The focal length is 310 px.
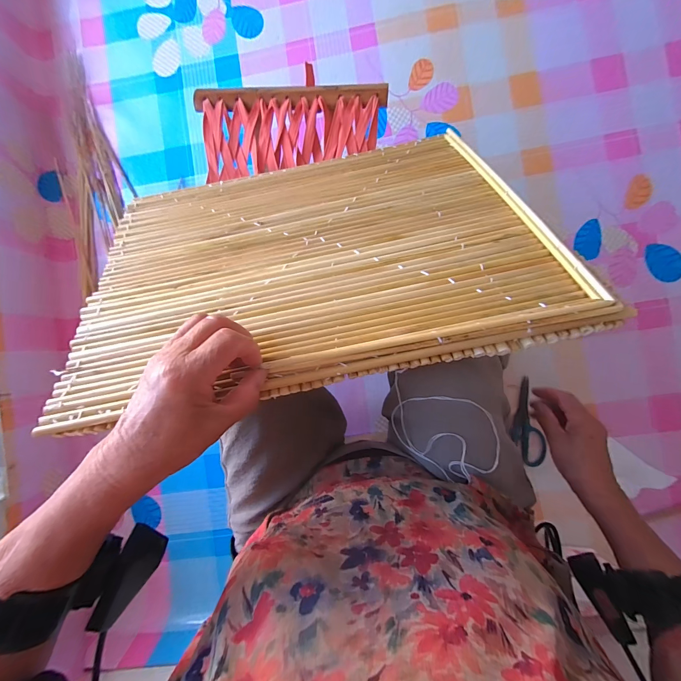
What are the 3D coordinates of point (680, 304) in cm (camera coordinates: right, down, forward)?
(68.5, -7.3, 62.1)

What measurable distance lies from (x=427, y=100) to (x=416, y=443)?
28.40 inches

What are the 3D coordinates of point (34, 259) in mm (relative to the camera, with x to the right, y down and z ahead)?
(-675, -178, 679)

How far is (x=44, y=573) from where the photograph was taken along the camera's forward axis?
186 millimetres

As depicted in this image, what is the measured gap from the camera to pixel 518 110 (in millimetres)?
653

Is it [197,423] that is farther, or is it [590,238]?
[590,238]

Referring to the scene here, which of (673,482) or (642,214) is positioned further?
(642,214)

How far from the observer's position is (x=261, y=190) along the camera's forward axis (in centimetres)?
41.1

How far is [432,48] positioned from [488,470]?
848 mm

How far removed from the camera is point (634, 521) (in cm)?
31.2

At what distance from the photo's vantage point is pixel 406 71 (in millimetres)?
672

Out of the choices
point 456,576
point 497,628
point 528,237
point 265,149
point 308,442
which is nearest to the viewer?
point 497,628

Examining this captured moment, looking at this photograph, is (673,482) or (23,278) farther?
(23,278)

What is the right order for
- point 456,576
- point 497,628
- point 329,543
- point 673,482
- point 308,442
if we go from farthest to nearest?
point 673,482, point 308,442, point 329,543, point 456,576, point 497,628

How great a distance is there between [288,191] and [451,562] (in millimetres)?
425

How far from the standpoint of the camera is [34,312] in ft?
2.151

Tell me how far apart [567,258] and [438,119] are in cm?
56.9

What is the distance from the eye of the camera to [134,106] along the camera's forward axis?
2.319 ft

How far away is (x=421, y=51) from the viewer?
26.41 inches

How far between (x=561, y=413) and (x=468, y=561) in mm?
246

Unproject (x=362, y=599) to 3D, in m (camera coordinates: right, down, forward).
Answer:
(0.014, 0.166, 0.198)

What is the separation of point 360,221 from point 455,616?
350mm

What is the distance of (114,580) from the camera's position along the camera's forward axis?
0.736 feet
